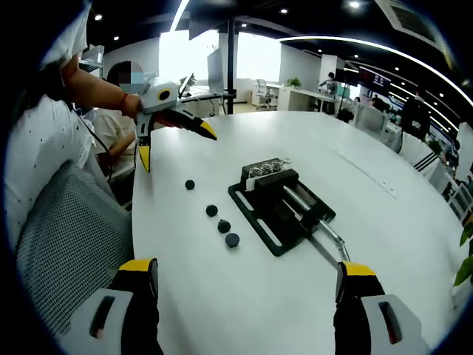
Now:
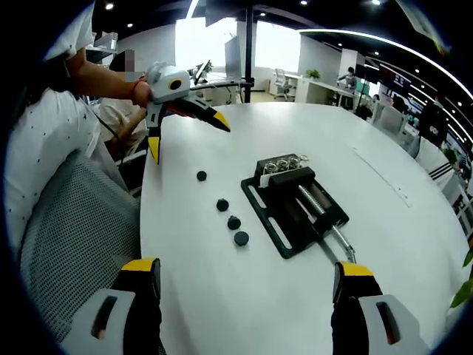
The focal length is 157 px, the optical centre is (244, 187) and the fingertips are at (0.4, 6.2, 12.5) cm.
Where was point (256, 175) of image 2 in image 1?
[242, 180]
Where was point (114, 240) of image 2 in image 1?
[107, 250]
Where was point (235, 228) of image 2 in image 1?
[226, 231]
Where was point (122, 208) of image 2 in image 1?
[114, 219]
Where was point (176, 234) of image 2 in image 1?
[168, 240]
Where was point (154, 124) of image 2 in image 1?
[144, 134]
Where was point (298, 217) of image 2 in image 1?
[286, 215]
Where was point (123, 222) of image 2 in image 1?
[115, 233]
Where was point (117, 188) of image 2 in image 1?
[109, 199]
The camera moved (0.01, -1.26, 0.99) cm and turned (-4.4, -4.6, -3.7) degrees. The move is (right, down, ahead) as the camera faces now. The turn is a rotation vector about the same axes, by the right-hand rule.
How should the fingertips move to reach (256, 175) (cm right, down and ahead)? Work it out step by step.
In image 1: (242, 180)
Lens distortion: small
With the camera's turn undone = (242, 180) rotated by (4.4, 4.6, 3.7) degrees = (255, 168)
Parallax in y = 168 − 175 = -7 px, too small to triangulate
Depth by eye ≈ 26.6 cm
Right of the camera ≈ 2.2 cm
Down from the camera ≈ -2.1 cm
From the fingertips = (right, down, depth) − fingertips = (2.2, -2.1, 26.6) − (0.4, 6.2, 12.5) = (1.8, -8.3, 14.1) cm
Between the fingers? no
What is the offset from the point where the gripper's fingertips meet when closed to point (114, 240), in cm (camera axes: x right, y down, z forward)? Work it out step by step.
In image 1: (107, 250)
Lens distortion: too large to triangulate
Depth by eye ≈ 16.4 cm
Right of the camera ≈ -19.4 cm
Down from the camera ≈ 7.9 cm
From the fingertips = (right, down, depth) − fingertips = (-19.4, 7.9, 16.4) − (0.4, 6.2, 12.5) = (-19.8, 1.7, 3.9) cm
Between the fingers? no
